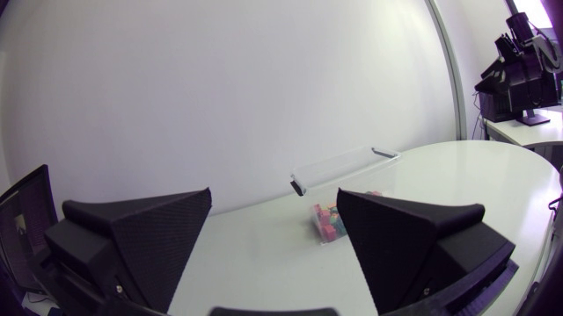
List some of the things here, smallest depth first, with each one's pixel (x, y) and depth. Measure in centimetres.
1. clear plastic bin: [355, 183], 42.6 cm
2. pink block: [324, 216], 44.6 cm
3. pink block: [328, 232], 45.7 cm

